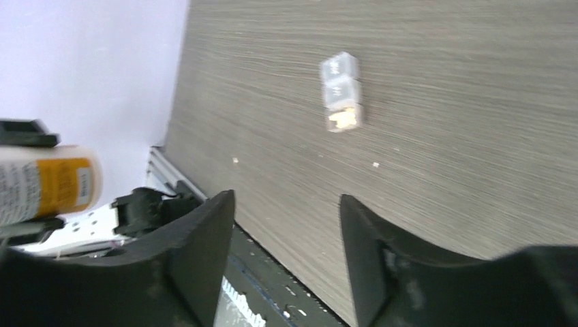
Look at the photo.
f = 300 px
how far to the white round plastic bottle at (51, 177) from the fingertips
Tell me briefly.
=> The separation between the fingertips and the white round plastic bottle at (51, 177) measures 15.1 cm.
